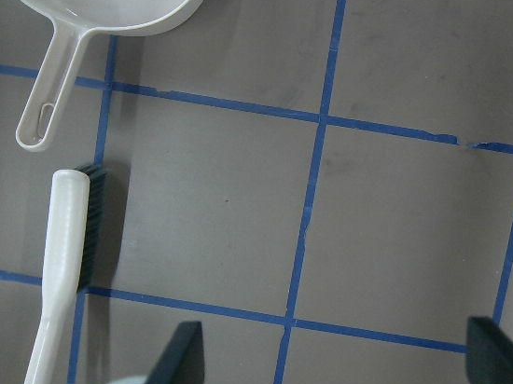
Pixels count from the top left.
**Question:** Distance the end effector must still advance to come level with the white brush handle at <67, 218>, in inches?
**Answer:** Roughly 11.1 inches

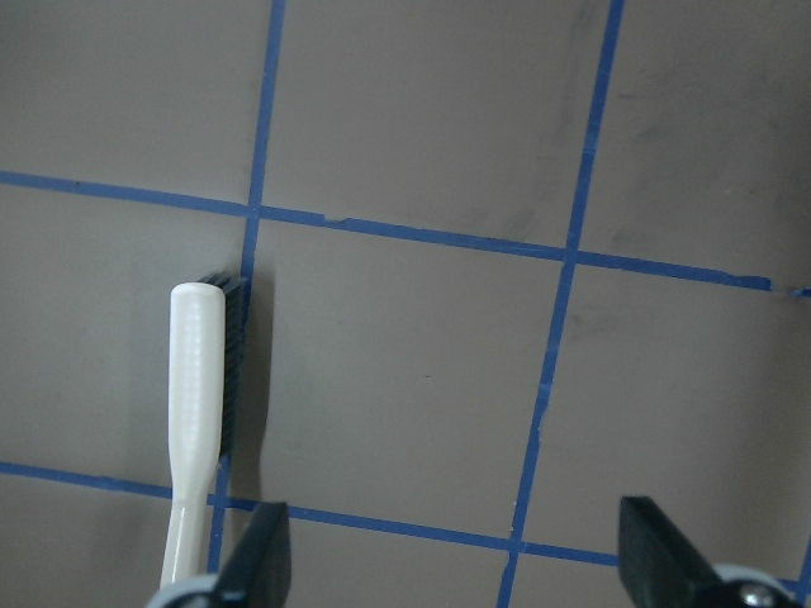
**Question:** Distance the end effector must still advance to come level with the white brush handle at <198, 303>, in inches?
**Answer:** Roughly 9.7 inches

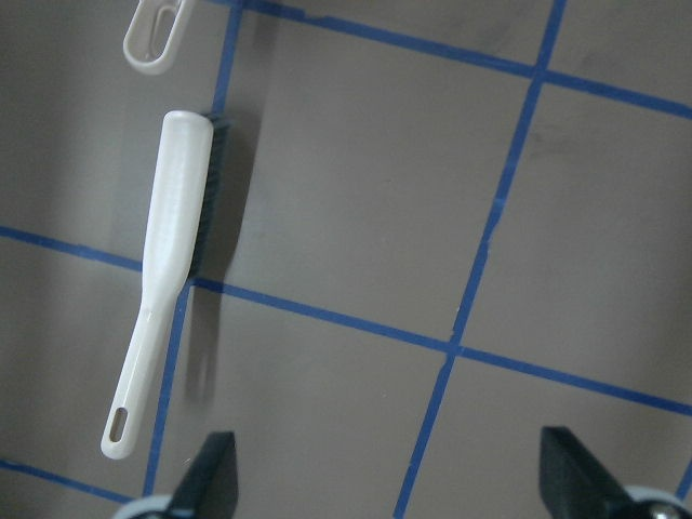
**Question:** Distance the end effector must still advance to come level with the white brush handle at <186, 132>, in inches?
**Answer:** Roughly 8.6 inches

